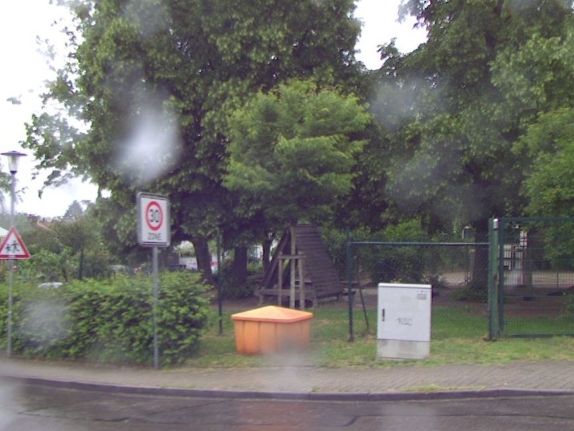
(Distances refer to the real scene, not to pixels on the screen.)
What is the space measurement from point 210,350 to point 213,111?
25.8 ft

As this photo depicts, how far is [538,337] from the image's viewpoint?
1171cm

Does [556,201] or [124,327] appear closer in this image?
[124,327]

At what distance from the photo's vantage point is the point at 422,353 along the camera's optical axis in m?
10.6

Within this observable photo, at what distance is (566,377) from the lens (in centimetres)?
907

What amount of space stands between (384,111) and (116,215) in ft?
28.9

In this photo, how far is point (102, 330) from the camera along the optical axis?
12883mm

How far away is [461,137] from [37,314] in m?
11.6

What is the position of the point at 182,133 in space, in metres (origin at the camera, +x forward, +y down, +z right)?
(19.82, -2.33, -3.13)

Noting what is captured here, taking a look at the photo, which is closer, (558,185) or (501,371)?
(501,371)

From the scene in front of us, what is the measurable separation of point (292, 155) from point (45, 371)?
677 cm

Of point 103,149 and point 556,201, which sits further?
point 103,149

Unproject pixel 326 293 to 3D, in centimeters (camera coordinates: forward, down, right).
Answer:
(1935, 216, 107)

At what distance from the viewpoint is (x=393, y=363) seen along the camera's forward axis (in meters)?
10.4

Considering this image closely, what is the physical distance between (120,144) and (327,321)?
9496mm

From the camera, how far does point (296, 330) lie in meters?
11.6

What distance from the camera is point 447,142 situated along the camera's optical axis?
733 inches

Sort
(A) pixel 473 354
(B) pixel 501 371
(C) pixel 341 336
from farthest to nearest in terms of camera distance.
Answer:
(C) pixel 341 336 > (A) pixel 473 354 > (B) pixel 501 371

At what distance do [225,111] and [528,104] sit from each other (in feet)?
24.5

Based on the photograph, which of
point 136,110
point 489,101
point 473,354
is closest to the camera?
point 473,354

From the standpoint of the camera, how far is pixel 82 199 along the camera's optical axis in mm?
22459

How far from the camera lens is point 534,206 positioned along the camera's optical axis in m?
14.6

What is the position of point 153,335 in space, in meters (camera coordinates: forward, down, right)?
(12.54, 2.20, -2.57)
